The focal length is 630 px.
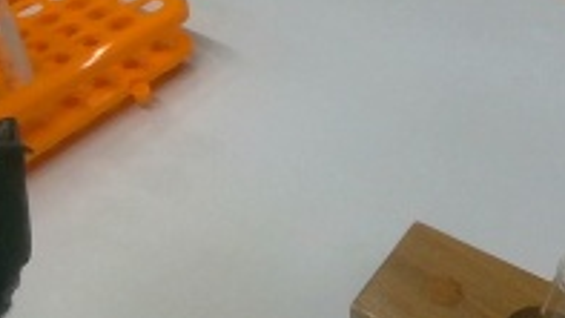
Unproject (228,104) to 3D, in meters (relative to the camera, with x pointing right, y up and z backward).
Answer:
(-0.032, 0.033, -0.368)

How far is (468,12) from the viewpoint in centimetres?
40.9

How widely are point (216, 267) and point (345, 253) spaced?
0.058 metres

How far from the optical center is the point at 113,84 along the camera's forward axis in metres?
0.359

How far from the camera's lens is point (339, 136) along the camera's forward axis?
0.339 m

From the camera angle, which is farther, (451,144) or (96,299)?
(451,144)

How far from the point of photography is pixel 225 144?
0.344 m

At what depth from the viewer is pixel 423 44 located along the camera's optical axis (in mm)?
390

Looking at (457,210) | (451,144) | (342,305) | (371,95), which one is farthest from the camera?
(371,95)

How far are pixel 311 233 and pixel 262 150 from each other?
0.207ft

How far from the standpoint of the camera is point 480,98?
13.68 inches

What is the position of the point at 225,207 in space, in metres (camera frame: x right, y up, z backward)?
(-0.028, -0.024, -0.311)

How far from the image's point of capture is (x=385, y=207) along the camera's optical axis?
30.0 cm

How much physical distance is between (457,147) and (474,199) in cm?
3.5

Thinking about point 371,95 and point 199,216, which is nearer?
point 199,216

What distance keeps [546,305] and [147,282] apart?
0.602 ft

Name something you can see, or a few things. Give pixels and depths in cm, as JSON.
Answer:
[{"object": "wooden tube stand", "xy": [460, 316], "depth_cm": 16.0}]

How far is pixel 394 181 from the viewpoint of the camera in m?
0.311
